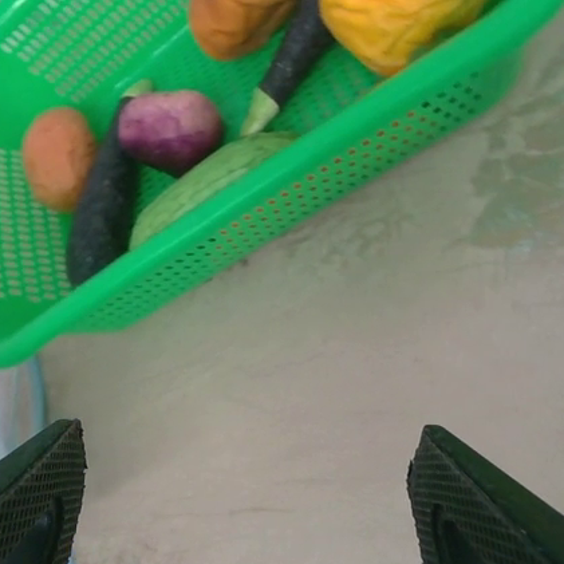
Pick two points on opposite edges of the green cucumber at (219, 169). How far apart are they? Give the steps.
Actual span ≈ 10.5 cm
Edge pixels: (134, 226), (277, 131)
Span in the image = √((277 - 134)² + (226 - 131)²) = 172 px
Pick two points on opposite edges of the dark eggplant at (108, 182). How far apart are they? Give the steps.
Actual span ≈ 3.5 cm
Edge pixels: (85, 178), (136, 188)
Span in the image = √((136 - 85)² + (188 - 178)²) = 52 px
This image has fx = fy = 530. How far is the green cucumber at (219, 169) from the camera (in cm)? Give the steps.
Distance = focal length × actual span / span in the image = 530 × 10.5 / 172 = 32.4 cm
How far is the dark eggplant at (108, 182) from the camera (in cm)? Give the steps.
Distance = focal length × actual span / span in the image = 530 × 3.5 / 52 = 35.7 cm
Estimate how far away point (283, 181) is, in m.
0.21
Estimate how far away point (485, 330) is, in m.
0.24
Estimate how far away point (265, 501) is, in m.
0.28
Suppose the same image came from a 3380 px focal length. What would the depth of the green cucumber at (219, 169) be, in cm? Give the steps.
Distance = focal length × actual span / span in the image = 3380 × 10.5 / 172 = 206.3 cm
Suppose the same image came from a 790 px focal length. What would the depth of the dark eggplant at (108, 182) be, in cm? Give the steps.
Distance = focal length × actual span / span in the image = 790 × 3.5 / 52 = 53.2 cm
